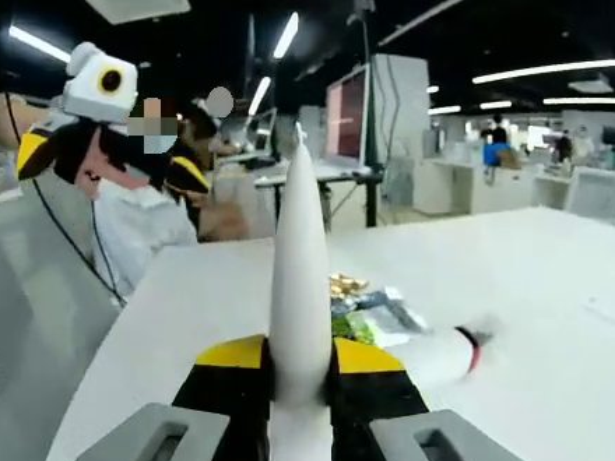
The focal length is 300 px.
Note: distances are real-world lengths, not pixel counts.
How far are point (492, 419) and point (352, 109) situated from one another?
0.694 metres

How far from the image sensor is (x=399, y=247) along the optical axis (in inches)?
21.63

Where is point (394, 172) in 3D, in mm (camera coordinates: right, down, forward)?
(1366, -886, 4404)

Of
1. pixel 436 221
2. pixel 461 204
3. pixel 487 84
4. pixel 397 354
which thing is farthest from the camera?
pixel 487 84

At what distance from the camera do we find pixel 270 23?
3.268 meters

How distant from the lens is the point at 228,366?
8.4 centimetres

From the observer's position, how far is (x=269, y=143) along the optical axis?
148.1 cm

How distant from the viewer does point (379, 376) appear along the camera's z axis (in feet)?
0.266

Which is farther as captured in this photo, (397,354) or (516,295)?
(516,295)

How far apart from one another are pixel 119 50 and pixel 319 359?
5.287 metres

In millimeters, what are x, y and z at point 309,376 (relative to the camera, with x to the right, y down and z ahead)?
(1, 49, 90)

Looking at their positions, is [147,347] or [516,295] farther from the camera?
[516,295]

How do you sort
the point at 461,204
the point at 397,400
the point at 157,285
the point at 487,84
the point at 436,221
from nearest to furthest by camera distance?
the point at 397,400 < the point at 157,285 < the point at 436,221 < the point at 461,204 < the point at 487,84

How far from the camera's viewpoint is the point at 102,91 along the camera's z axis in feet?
0.676

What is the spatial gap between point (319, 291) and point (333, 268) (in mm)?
375

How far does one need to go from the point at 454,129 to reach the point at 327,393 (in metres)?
5.826

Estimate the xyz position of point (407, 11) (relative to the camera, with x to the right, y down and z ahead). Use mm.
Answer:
(1339, -2825, 2924)

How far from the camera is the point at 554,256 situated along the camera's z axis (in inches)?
16.58

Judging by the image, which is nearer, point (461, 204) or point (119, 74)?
point (119, 74)

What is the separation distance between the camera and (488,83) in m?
4.398

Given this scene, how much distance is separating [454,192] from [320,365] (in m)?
3.904

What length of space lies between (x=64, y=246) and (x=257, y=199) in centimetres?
153.0

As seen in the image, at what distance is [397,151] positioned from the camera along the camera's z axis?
14.456 ft
